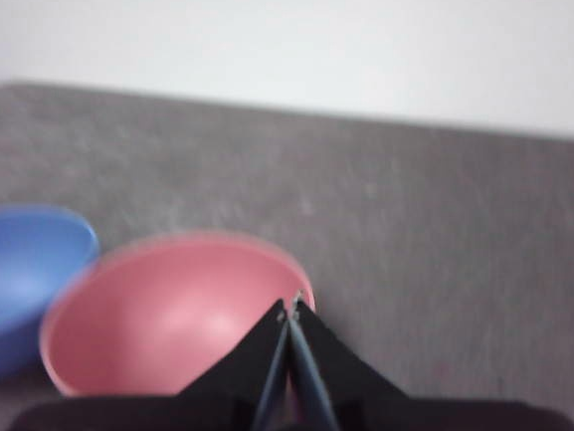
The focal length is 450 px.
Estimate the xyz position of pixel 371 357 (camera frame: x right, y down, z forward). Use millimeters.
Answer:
(60, 101, 318)

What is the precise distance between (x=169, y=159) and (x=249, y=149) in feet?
0.364

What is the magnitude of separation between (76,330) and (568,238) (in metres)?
0.446

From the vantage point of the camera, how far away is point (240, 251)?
324mm

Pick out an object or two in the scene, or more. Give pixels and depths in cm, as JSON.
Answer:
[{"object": "red bowl", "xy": [166, 316], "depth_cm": 32.8}, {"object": "blue bowl", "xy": [13, 274], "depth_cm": 35.9}]

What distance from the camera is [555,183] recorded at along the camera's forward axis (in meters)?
0.549

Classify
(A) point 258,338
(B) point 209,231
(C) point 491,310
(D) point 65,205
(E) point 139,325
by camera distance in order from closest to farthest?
1. (A) point 258,338
2. (E) point 139,325
3. (C) point 491,310
4. (B) point 209,231
5. (D) point 65,205

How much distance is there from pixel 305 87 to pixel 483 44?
29.0cm

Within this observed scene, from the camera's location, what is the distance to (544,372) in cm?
30.7

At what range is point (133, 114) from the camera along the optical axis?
2.532 ft

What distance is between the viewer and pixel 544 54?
2.181 feet

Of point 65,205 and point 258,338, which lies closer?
point 258,338

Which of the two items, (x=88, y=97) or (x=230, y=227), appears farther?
(x=88, y=97)

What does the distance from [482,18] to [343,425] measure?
0.735 metres

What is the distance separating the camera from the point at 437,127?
28.45 inches

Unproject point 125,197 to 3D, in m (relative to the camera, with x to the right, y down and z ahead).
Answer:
(-0.185, -0.021, 0.519)

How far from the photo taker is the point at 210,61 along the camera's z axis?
32.72 inches

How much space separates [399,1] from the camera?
0.691m
